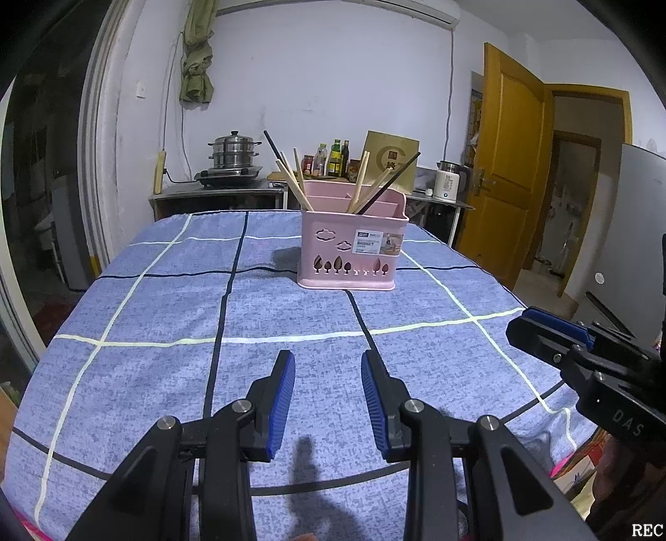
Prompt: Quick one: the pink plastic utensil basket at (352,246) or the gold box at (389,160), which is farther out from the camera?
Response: the gold box

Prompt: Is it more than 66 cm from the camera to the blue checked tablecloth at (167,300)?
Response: no

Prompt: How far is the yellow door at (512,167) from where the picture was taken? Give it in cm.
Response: 128.5 cm

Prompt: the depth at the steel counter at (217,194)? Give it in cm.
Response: 112.9 cm

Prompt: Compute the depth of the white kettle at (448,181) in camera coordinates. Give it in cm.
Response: 124.9 cm

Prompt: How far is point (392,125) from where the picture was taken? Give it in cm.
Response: 145.8 cm

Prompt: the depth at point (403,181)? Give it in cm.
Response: 124.7 cm

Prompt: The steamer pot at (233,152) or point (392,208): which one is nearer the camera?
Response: point (392,208)

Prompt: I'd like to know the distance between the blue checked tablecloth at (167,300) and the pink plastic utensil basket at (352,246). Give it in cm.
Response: 26.3 cm

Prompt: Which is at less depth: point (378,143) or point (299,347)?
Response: point (299,347)

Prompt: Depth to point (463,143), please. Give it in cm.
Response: 152.9 cm

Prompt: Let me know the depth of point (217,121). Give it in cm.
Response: 130.6 cm

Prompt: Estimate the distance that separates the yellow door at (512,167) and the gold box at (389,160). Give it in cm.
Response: 98.6 cm

